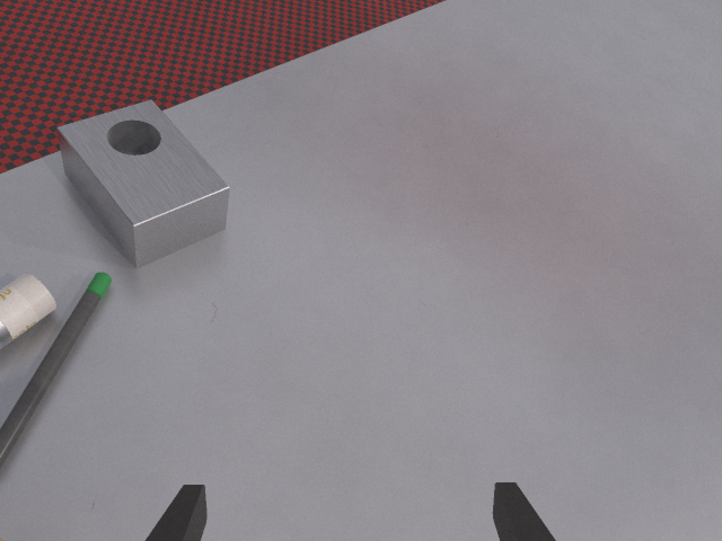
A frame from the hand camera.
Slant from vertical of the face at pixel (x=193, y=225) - 0 deg
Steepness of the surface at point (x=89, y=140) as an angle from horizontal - 0 deg
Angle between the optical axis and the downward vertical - 40 deg
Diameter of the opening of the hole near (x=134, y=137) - 1.1 inches
